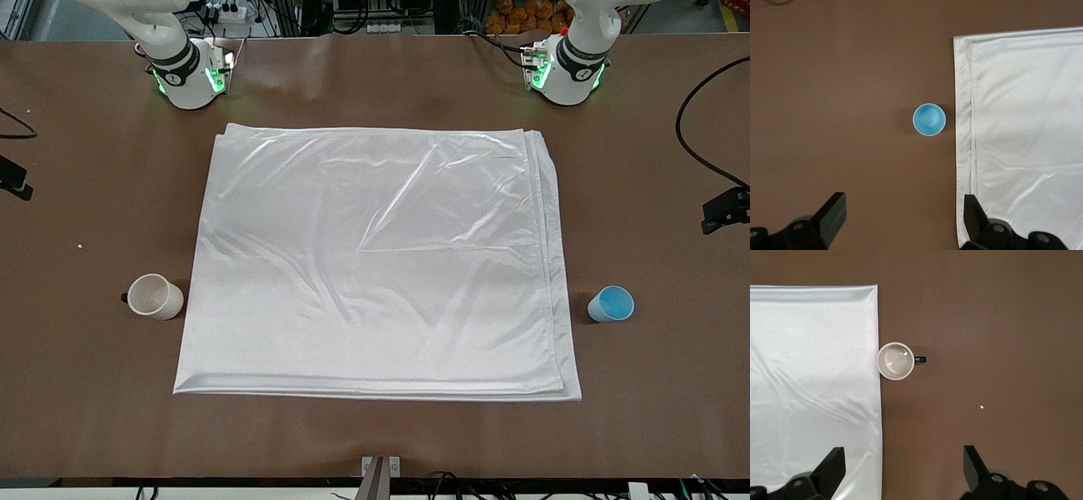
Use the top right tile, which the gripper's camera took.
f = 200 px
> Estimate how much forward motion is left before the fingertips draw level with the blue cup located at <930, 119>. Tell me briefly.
385 millimetres ahead.
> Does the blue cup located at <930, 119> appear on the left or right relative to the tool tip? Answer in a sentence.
It's right for the blue cup located at <930, 119>.
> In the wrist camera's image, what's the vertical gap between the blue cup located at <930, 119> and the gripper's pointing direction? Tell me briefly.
49 millimetres up relative to the gripper axis.
